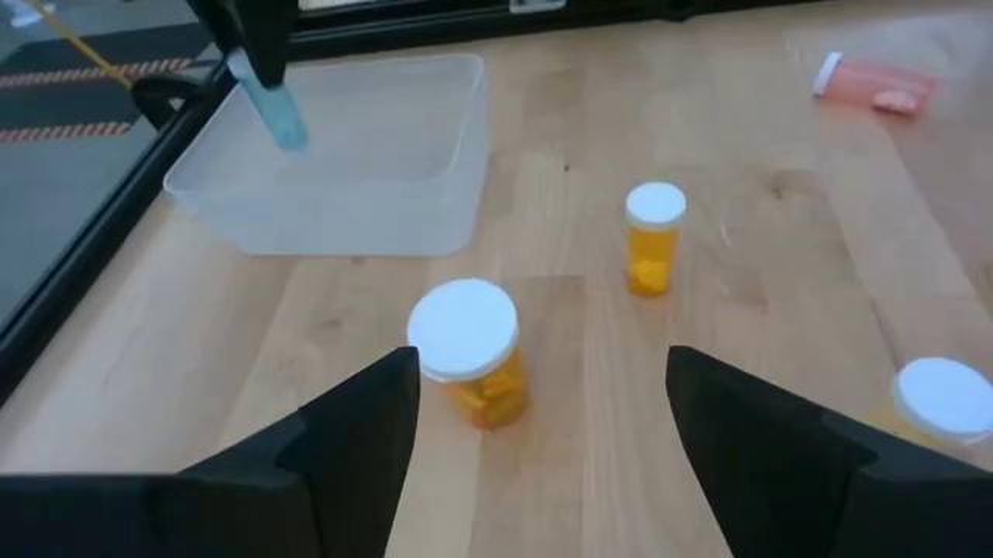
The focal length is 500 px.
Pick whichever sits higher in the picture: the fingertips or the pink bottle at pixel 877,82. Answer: In the picture, the pink bottle at pixel 877,82 appears higher than the fingertips.
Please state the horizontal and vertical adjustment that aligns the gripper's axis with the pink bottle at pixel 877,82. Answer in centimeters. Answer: The sideways and vertical offset from the gripper's axis to the pink bottle at pixel 877,82 is 22.8 centimeters to the right and 6.8 centimeters up.
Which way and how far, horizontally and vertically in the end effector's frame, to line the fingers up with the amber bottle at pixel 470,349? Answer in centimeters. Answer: Move the gripper 2.2 centimeters to the left and 3.4 centimeters down.
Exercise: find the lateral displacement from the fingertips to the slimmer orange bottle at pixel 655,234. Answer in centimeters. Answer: Looks like 6.0 centimeters to the right.
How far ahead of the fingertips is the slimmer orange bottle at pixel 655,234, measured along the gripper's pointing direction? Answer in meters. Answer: Approximately 0.128 meters.
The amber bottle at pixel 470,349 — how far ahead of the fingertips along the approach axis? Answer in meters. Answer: 0.075 meters ahead.
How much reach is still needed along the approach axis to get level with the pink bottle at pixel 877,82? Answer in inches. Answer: Roughly 9.6 inches ahead of the tips.
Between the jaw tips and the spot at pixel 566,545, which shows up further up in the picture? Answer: In the picture, the jaw tips appear further up.
